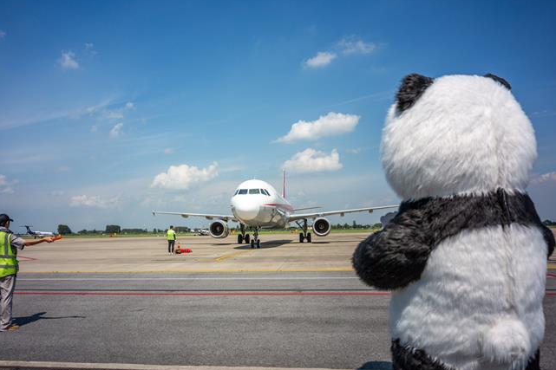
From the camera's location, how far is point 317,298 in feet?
26.8

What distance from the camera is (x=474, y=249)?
247cm

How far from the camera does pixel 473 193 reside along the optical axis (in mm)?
2586

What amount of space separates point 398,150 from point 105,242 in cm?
5070

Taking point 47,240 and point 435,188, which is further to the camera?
point 47,240

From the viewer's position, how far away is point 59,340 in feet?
17.6

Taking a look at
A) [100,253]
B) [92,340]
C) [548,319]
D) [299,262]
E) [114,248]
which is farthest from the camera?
[114,248]

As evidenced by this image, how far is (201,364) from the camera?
4336 mm

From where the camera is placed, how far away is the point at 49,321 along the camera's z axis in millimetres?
6487

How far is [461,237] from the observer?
250cm

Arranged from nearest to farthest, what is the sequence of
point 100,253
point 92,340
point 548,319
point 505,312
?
point 505,312
point 92,340
point 548,319
point 100,253

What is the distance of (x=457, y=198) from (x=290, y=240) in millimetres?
35135

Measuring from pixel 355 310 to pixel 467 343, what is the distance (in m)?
4.71

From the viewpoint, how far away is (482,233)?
249cm

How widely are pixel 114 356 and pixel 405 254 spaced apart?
12.7 feet

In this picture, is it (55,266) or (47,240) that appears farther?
(55,266)

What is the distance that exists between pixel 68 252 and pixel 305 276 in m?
21.8

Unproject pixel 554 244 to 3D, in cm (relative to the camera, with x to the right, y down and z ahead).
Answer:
(198, 44, 303)

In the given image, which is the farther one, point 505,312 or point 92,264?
point 92,264

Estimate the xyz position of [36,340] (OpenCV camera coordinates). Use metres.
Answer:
(-3.43, 2.21, 5.37)

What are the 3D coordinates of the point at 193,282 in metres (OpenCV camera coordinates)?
(-2.27, 2.65, 10.55)

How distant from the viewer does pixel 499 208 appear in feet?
8.40

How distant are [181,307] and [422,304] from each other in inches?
229
